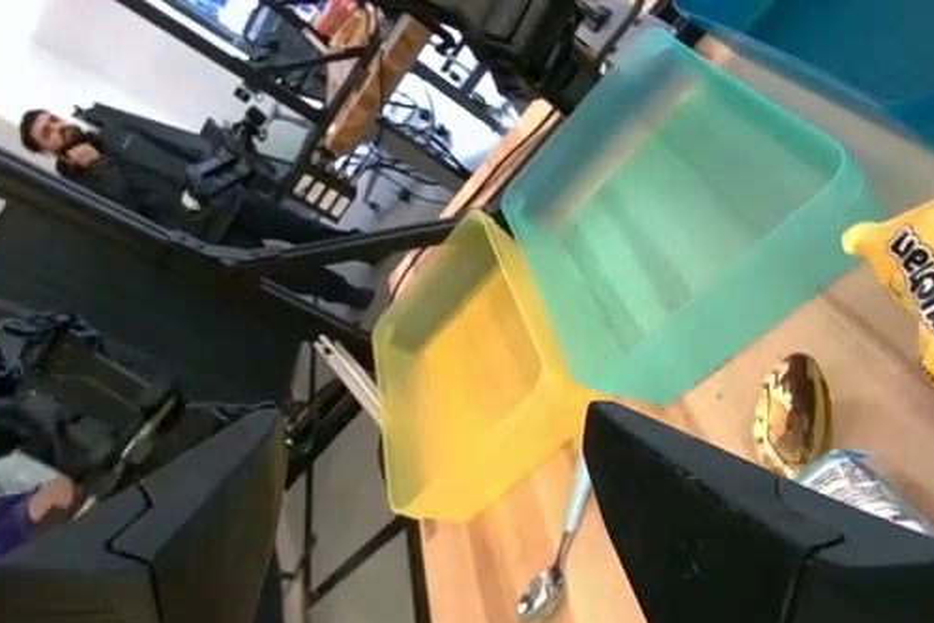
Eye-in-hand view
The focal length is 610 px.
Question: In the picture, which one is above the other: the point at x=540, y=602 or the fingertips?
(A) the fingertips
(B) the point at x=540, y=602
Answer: (A) the fingertips

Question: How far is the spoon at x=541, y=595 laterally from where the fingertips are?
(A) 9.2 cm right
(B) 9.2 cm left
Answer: (A) 9.2 cm right

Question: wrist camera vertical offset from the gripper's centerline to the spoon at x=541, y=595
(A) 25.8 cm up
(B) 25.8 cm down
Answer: (B) 25.8 cm down

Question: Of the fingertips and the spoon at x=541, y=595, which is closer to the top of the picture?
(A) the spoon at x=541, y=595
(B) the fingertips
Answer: (B) the fingertips

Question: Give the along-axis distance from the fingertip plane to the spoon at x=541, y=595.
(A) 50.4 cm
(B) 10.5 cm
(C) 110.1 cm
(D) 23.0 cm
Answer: (D) 23.0 cm

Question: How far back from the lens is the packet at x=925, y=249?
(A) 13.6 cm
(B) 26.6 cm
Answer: (B) 26.6 cm

